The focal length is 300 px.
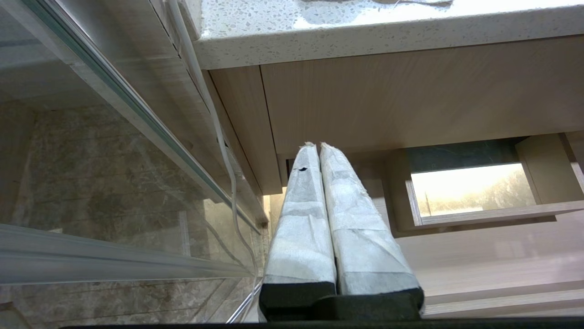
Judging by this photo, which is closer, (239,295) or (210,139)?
(210,139)

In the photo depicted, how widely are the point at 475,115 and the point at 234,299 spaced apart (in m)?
0.76

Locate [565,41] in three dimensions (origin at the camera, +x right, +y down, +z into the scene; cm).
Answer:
(30.5, -14.2, 32.5)

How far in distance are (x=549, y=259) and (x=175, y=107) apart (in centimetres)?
85.5

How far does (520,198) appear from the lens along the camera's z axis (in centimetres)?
72.3

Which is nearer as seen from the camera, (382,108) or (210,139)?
(210,139)

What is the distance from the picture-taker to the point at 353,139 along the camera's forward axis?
52.9cm

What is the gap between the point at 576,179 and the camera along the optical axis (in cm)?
61.8

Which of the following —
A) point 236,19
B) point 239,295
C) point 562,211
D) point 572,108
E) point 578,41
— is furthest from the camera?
point 239,295

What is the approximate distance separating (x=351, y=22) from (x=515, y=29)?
6.31 inches

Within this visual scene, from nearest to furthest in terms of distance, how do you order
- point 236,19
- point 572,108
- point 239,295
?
1. point 236,19
2. point 572,108
3. point 239,295

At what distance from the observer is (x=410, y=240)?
696 mm

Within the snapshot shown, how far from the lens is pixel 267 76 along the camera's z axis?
33.7 centimetres

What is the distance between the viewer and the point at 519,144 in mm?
746

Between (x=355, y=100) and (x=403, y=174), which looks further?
(x=403, y=174)

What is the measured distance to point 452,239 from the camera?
2.276 ft

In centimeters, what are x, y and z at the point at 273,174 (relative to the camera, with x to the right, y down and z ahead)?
(-4.1, 1.1, 66.7)

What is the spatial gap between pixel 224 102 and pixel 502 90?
38.4cm

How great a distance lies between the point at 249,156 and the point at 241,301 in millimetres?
510

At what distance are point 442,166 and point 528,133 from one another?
20.4 cm

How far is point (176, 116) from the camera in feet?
0.93

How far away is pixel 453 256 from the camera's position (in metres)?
0.68

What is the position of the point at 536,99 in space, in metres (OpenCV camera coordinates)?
(0.376, -0.107, 0.447)
